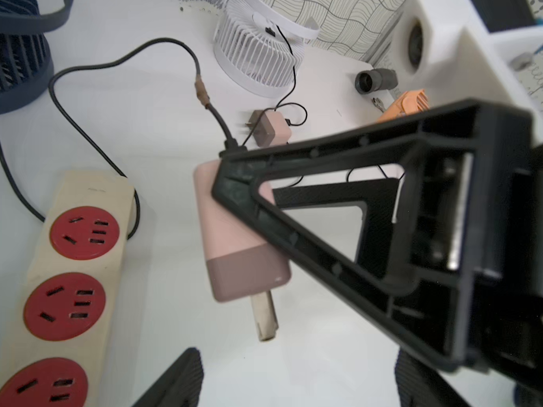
If the next step is grabbing the socket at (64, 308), which way, left or right in the camera image, should the gripper head?
=> left
If something struck the power strip on its left as seen in the photo, would the power strip move toward the middle or the edge of the frame?
=> the middle
